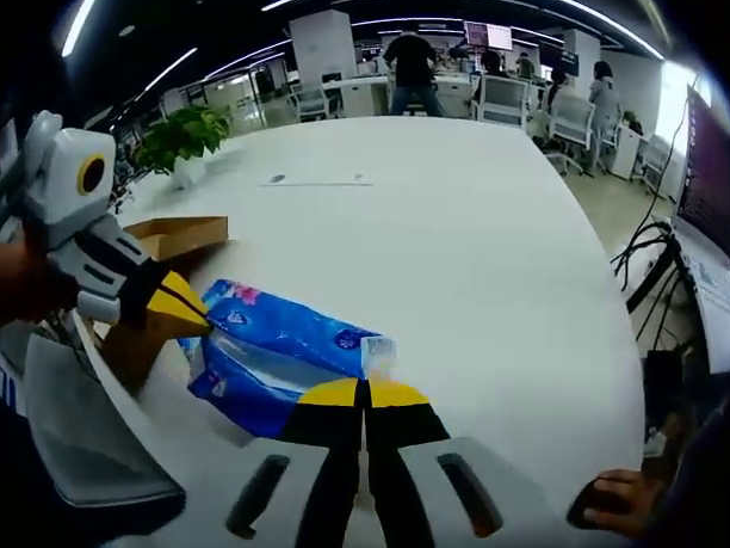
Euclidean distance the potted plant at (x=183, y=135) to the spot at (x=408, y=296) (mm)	832
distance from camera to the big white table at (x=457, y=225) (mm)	360
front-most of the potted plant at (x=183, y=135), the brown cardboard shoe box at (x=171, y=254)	brown cardboard shoe box
